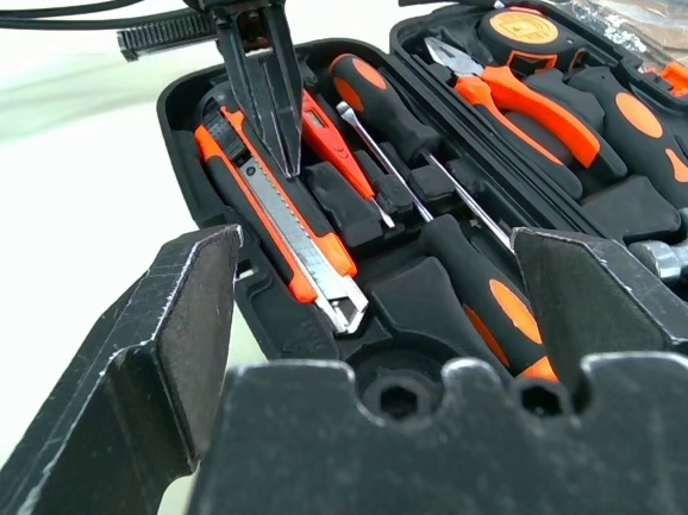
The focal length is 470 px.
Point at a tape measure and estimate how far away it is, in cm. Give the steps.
Location: (525, 30)
Edge pixels: (485, 18), (571, 68)
Span in the image = sqrt((571 - 485)^2 + (68 - 18)^2) = 99 px
Physical span: about 6.7 cm
Distance = focal length * physical span / span in the image = 470 * 6.7 / 99 = 31.8 cm
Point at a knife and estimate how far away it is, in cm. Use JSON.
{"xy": [293, 230], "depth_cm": 20.8}
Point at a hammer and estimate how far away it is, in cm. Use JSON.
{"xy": [686, 253], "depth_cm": 22.0}
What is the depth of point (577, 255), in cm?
7.8
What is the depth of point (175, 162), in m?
0.222
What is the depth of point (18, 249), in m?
0.219
